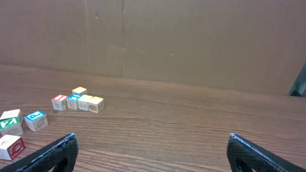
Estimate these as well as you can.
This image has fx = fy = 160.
The green block at pixel (10,125) is positioned to the gripper's left.
